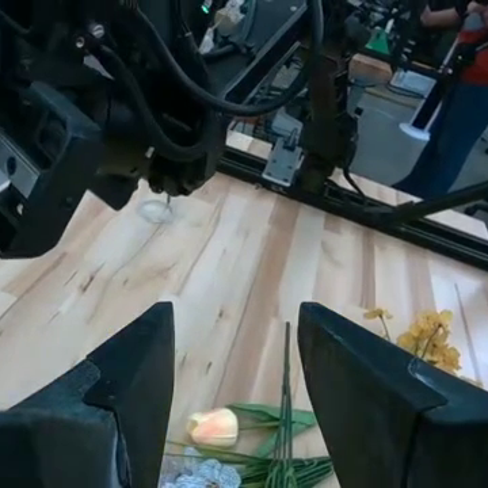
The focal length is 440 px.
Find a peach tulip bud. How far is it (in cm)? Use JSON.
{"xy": [212, 426], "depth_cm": 37.7}
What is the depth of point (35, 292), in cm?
48.1
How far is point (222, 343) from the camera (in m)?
0.486
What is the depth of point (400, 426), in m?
0.062
